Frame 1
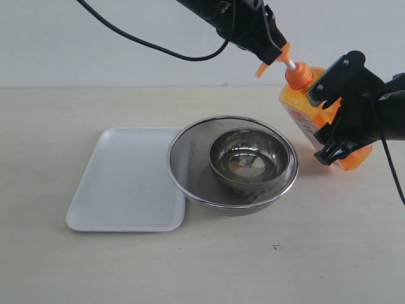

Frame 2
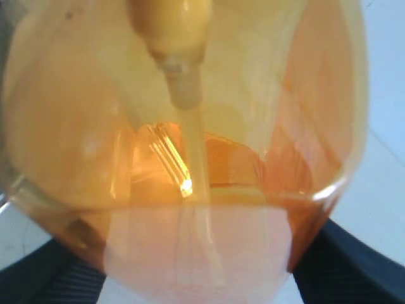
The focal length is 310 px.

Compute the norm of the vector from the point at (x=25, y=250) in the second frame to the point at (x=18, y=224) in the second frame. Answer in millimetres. 17
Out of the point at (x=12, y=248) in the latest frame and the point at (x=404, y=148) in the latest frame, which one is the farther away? point at (x=404, y=148) in the latest frame
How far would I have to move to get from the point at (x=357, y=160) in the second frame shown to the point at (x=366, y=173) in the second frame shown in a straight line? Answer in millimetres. 30
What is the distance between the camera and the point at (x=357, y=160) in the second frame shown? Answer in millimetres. 385
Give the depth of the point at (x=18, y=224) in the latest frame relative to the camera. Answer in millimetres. 197
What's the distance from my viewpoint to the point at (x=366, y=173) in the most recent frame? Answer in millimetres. 401
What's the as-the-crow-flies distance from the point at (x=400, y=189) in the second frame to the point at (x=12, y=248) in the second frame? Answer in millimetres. 451
